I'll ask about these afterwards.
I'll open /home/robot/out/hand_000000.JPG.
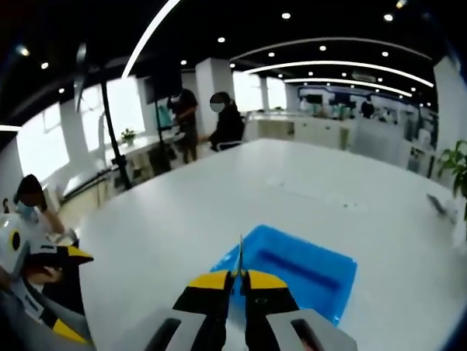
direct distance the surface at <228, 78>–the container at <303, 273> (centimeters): 398
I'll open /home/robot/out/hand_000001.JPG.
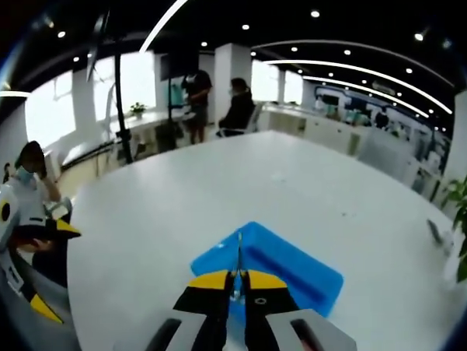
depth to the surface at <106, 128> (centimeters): 55
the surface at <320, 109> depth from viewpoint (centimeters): 409
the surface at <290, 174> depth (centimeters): 52
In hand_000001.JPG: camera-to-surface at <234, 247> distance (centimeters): 23
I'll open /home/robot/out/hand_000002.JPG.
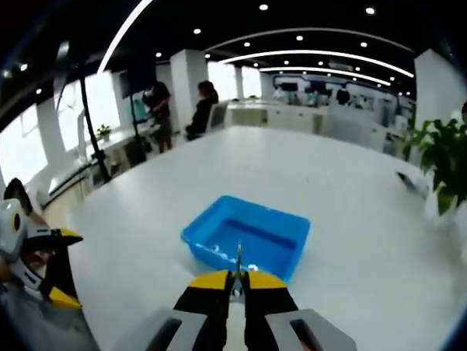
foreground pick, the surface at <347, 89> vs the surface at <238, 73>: surface at <347, 89>
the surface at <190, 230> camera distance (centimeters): 25
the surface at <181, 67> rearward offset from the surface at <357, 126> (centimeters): 182
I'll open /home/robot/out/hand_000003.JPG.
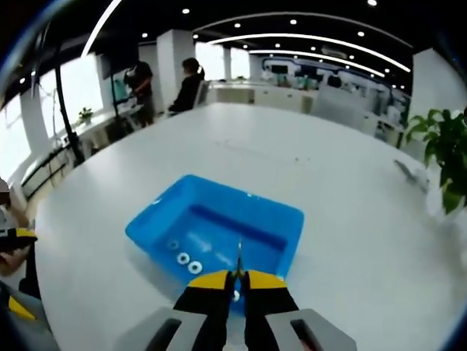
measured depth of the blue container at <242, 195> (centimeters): 20
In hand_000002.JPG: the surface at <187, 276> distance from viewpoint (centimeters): 22
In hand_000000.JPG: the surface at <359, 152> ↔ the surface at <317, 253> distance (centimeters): 132
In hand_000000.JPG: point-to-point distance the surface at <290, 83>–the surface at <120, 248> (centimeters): 640
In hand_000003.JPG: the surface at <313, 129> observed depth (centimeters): 58
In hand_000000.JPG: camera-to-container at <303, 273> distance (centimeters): 21
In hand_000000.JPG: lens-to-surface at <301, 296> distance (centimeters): 17
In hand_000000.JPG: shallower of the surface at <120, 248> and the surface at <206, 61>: surface at <120, 248>
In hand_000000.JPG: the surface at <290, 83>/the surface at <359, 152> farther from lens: surface at <290, 83>
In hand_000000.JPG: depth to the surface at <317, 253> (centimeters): 20
